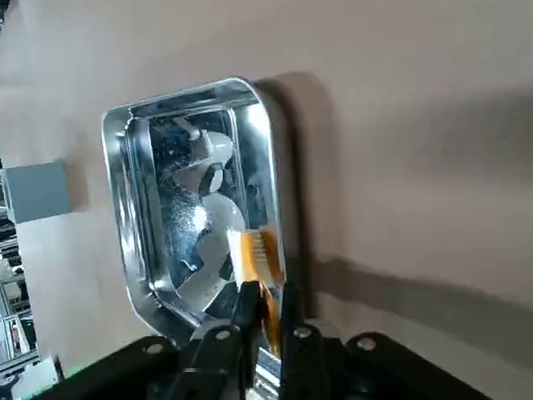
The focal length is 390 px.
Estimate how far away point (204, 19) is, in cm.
25.1
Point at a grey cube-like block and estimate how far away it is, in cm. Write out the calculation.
Pixel: (37, 195)
Endpoints: (31, 165), (40, 218)
Size in pixels = √((40 − 31)² + (218 − 165)²) = 54 px
Actual size ≈ 8.8 cm
Distance = focal length × actual size ÷ size in pixels = 390 × 8.8 ÷ 54 = 63.6 cm
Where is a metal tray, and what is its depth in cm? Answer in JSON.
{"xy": [198, 156], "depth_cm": 28.1}
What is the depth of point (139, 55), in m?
0.341
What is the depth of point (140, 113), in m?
0.339
